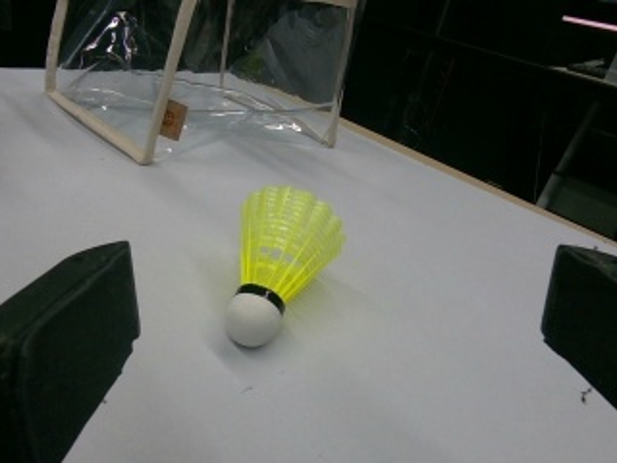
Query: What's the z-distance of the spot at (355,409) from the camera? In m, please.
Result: That's 0.189 m.
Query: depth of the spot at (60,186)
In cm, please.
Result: 30.0 cm, roughly.
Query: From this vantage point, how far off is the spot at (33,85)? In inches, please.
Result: 18.3 in, roughly.
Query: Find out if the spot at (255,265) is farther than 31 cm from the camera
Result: no
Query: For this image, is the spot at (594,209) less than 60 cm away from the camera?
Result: no
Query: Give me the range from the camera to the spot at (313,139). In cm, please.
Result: Roughly 50.1 cm from the viewpoint.
